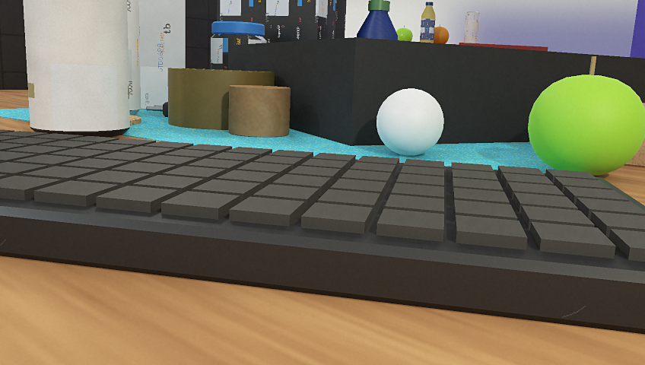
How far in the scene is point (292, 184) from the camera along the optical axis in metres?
0.182

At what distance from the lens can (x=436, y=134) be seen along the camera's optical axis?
35.6cm

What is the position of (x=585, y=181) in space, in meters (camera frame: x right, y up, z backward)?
(0.096, 0.000, -0.210)

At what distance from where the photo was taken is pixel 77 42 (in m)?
0.372

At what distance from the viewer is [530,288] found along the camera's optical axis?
125 mm

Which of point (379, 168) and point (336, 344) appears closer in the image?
point (336, 344)

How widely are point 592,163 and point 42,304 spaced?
10.71 inches

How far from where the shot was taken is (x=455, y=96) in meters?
0.440

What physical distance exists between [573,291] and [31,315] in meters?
0.115

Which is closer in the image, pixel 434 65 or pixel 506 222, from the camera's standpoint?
pixel 506 222

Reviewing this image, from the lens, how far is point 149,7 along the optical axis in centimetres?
62.3

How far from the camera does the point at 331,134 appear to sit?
433 mm

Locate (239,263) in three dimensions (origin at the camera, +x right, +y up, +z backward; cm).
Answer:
(-2.0, -2.0, -13.9)

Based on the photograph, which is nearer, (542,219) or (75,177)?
(542,219)

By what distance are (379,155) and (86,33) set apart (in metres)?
0.207

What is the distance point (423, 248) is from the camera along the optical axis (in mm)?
131

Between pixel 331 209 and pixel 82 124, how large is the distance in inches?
11.26

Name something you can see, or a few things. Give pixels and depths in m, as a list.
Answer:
- ball [410,122]: 0.347 m
- keyboard [334,228]: 0.142 m
